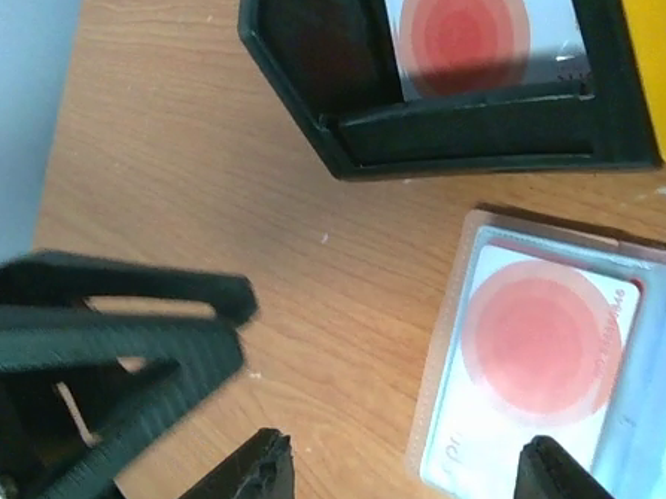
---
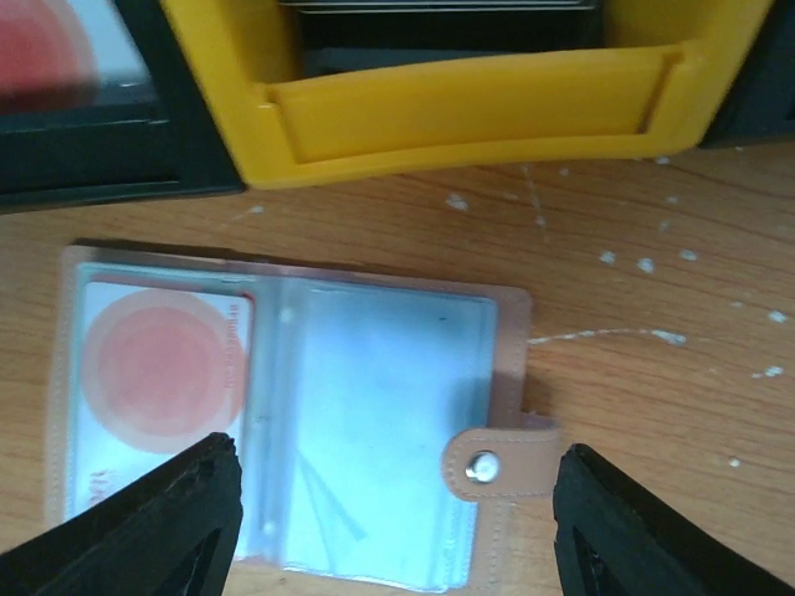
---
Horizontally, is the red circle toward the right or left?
left
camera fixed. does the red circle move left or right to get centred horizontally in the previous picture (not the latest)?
left
